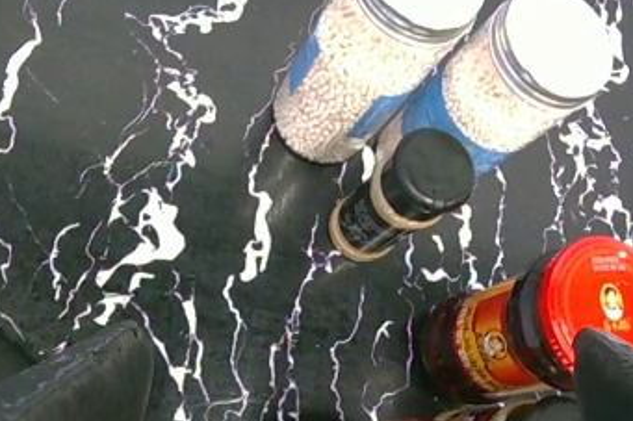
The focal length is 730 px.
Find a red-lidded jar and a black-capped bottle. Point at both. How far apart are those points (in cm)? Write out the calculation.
Red-lidded jar: pixel (494, 344), depth ≈ 34.4 cm
Black-capped bottle: pixel (424, 178), depth ≈ 32.7 cm
Offset across the image ≈ 8.4 cm
Depth offset = 34.4 - 32.7 = 1.7 cm
Straight-line distance = sqrt(offset across the image^2 + depth offset^2) = sqrt(8.4^2 + 1.7^2) = 8.6 cm
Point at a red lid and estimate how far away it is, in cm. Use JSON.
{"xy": [602, 284], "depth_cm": 31.0}
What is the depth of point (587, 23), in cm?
32.7
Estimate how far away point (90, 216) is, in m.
0.369
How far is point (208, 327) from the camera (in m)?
0.378
